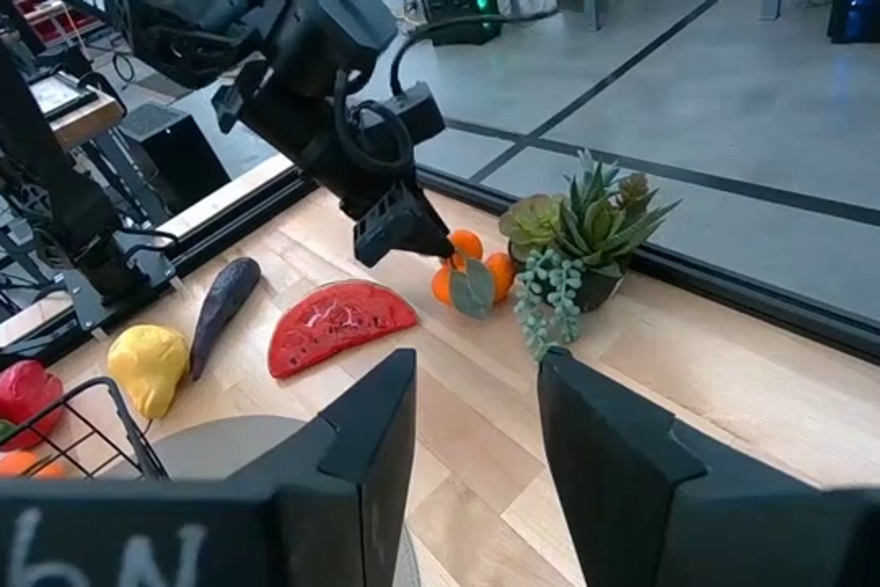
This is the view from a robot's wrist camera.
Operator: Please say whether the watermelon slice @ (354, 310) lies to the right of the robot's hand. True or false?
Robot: false
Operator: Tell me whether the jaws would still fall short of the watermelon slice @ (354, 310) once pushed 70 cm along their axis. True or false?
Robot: false
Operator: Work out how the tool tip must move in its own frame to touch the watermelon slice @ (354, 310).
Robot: left by 8.8 cm, down by 14.3 cm and forward by 37.8 cm
